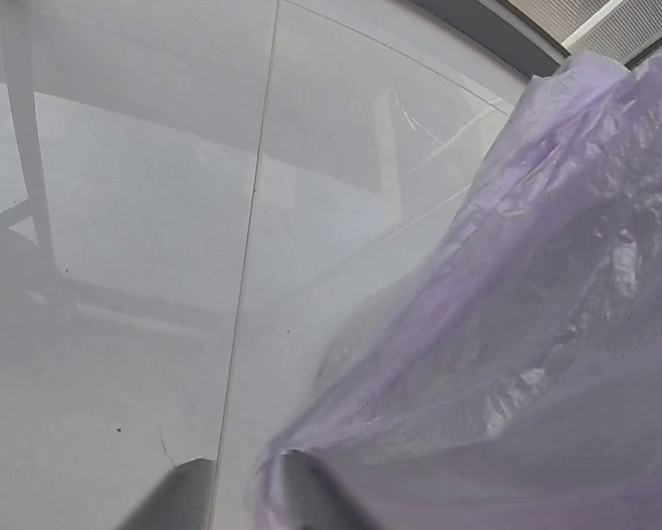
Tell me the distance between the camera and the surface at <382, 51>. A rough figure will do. 354 millimeters.
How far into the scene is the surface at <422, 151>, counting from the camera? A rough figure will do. I'd say 329 millimeters.
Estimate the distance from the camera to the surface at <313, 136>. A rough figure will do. Depth: 272 millimeters.
